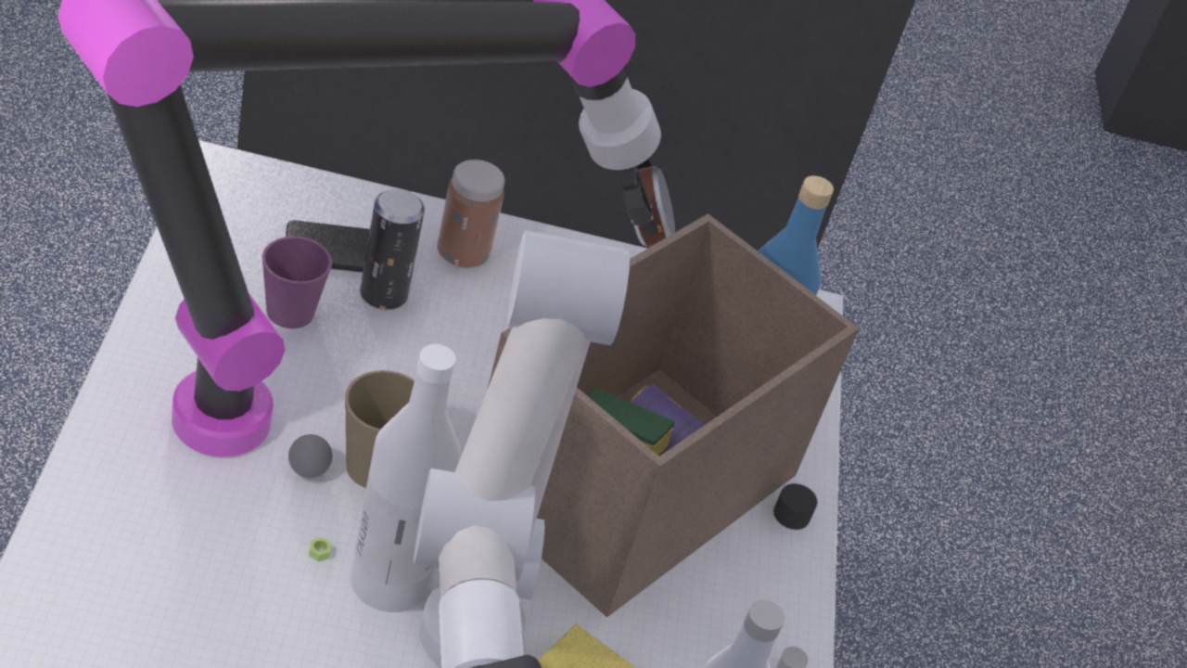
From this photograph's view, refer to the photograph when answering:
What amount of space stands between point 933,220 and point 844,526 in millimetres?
850

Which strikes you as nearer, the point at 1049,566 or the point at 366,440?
the point at 366,440

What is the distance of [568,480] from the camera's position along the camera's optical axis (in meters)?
1.687

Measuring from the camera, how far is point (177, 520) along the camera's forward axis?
1713 millimetres

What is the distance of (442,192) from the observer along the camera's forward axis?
2480mm

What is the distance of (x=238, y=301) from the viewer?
1660mm

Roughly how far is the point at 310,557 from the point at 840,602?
1.239m

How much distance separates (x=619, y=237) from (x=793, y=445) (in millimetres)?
712

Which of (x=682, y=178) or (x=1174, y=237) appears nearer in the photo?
(x=682, y=178)

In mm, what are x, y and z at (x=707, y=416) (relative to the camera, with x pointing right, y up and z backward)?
(122, -88, -1955)

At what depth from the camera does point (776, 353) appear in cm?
185.5

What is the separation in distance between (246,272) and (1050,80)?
8.011ft

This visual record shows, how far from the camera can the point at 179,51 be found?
1.396 meters

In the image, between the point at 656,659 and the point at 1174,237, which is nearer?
the point at 656,659

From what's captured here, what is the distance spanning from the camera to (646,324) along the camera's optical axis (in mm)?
1887

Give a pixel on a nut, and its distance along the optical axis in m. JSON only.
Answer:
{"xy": [320, 554], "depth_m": 1.706}

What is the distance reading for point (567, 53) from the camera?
173.8 centimetres

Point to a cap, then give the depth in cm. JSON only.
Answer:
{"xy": [795, 507], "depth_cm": 185.2}

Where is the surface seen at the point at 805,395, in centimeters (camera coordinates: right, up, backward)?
(20.7, -6.0, -177.7)
